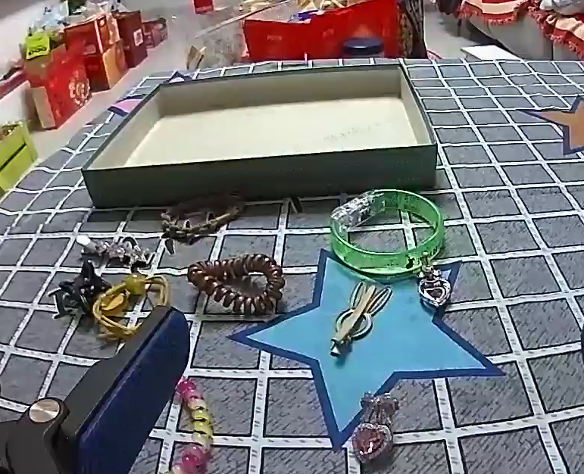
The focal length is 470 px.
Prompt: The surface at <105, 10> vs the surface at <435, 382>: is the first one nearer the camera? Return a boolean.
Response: False

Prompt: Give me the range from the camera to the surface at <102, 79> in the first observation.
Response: 98.5 inches.

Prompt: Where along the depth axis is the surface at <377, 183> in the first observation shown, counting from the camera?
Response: 13.5 inches.

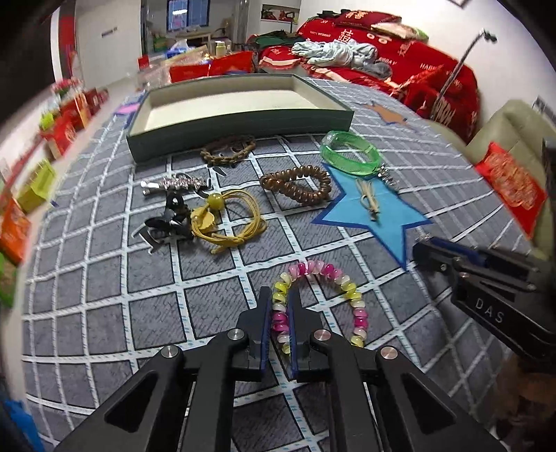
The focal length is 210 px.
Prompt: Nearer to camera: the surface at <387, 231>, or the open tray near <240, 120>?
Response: The surface at <387, 231>.

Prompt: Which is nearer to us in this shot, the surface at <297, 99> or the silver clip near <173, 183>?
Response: The silver clip near <173, 183>.

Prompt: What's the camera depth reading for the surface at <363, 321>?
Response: 4.8 inches.

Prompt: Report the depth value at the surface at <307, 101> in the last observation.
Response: 13.1 inches.

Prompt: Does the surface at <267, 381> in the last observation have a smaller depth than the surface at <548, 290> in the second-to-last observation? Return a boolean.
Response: True

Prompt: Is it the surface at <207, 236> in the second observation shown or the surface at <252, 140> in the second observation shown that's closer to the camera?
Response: The surface at <207, 236> in the second observation shown.

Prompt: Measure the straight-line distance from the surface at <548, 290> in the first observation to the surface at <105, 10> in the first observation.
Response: 115.3 inches.

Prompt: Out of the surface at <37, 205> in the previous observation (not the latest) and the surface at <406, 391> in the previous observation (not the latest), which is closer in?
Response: The surface at <406, 391> in the previous observation (not the latest).

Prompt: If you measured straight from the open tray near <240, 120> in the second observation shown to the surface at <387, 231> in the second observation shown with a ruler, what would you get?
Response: 7.4 inches.

